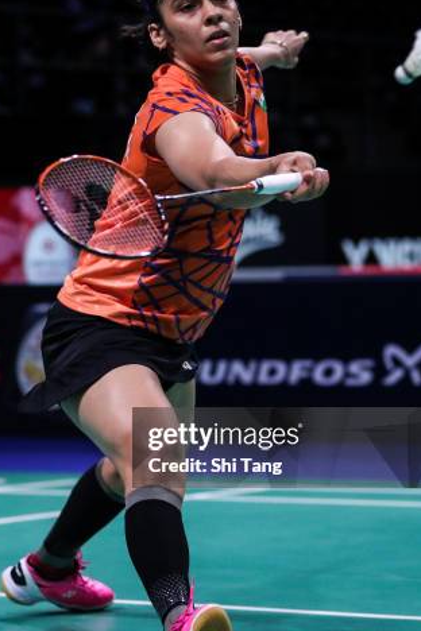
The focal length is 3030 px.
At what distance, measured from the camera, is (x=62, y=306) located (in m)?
7.56

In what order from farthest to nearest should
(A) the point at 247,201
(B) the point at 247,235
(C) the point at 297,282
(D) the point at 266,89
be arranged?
1. (D) the point at 266,89
2. (B) the point at 247,235
3. (C) the point at 297,282
4. (A) the point at 247,201

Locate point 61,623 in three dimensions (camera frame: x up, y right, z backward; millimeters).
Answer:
(-851, -411, -8351)

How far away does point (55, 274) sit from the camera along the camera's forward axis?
2037 cm

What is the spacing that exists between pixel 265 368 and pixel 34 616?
26.1ft

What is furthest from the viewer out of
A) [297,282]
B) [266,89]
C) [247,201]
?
[266,89]

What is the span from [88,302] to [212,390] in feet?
30.5

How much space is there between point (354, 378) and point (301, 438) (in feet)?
20.9

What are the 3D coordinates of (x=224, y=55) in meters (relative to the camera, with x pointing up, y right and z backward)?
(0.61, 0.03, -7.16)

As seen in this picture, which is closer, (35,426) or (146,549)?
(146,549)

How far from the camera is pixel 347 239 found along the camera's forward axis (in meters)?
23.7

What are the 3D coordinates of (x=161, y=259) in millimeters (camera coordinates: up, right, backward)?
(134, -118, -7226)

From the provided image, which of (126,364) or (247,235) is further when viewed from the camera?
(247,235)

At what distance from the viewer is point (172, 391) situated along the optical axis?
7633mm

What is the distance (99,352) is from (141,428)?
0.44m

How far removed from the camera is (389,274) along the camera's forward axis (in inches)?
642

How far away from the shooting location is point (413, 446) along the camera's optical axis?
10.4 m

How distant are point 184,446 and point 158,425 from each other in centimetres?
28

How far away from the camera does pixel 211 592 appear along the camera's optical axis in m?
9.07

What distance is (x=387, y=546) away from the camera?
1057 cm

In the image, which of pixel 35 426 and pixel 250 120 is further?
pixel 35 426

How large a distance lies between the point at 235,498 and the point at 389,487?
38.0 inches

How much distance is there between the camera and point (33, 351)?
1725 centimetres
